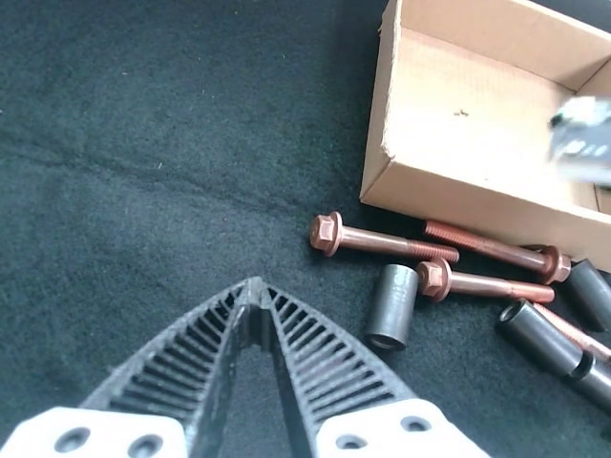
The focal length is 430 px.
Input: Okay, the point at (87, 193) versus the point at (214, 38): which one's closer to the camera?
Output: the point at (87, 193)
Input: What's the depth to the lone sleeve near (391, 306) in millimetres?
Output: 176 mm
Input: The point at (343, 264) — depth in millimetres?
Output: 197 mm
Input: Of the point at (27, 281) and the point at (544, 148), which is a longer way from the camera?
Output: the point at (544, 148)
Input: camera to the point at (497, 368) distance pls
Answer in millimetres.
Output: 194 mm
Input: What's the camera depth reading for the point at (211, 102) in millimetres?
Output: 221 mm
